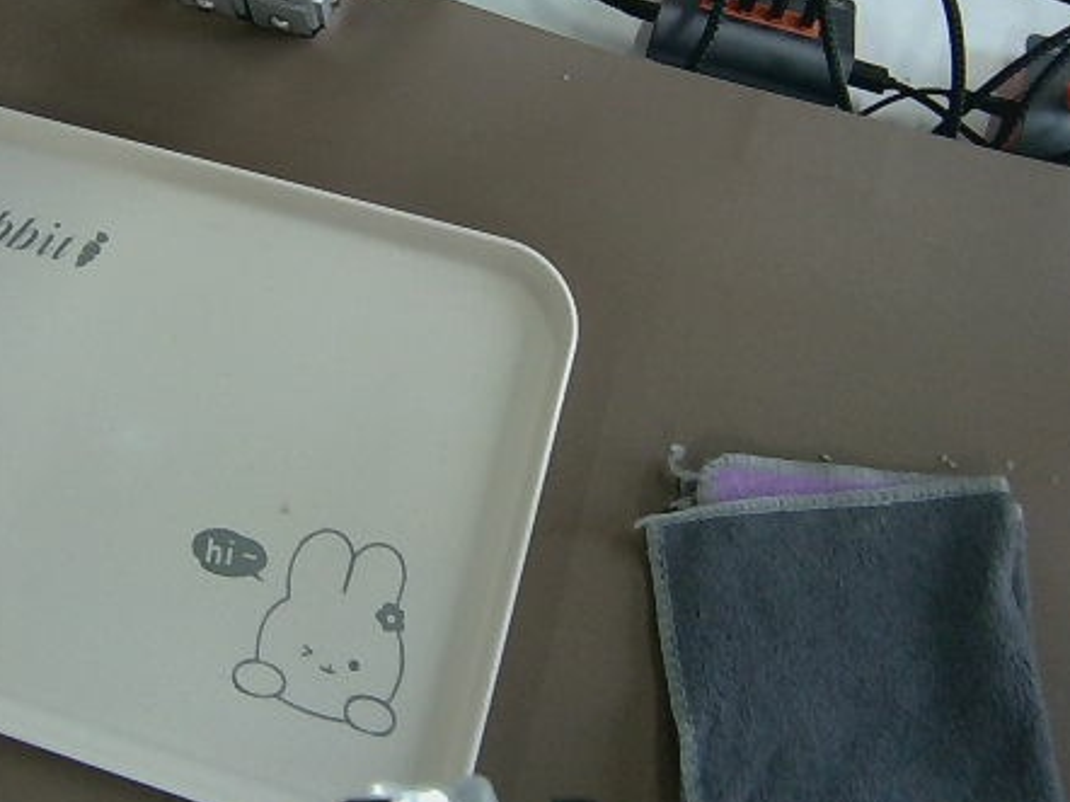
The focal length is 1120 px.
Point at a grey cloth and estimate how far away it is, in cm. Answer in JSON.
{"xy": [846, 631], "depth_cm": 38.4}
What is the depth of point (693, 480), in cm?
40.3
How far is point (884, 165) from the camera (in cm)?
44.1
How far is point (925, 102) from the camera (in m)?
0.535
